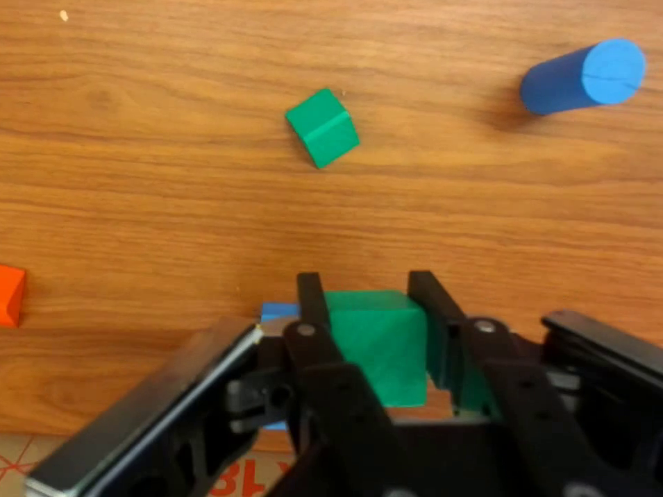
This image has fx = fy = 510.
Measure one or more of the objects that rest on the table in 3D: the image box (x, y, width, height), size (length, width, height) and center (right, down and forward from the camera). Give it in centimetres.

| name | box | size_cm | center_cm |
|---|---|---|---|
| blue cylinder | [520, 39, 126, 76] | [3.5, 2.9, 6.2] | [12.8, -9.0, 28.6] |

